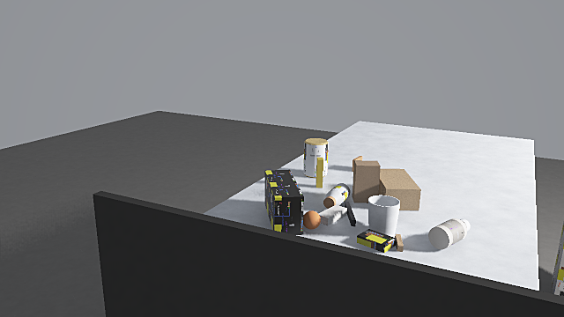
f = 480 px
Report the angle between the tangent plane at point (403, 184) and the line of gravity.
90 deg

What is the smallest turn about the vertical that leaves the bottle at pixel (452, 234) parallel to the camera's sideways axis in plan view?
41 deg

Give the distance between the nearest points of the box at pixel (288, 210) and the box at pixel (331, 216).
46 millimeters

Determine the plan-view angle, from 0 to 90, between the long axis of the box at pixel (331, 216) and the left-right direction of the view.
50 deg

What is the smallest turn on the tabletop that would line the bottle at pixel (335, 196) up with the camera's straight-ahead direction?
26 deg

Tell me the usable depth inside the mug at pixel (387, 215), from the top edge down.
72 millimeters

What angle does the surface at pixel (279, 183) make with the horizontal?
0 deg

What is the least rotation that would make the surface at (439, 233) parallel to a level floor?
89 deg

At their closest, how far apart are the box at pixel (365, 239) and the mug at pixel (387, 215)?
9 millimeters

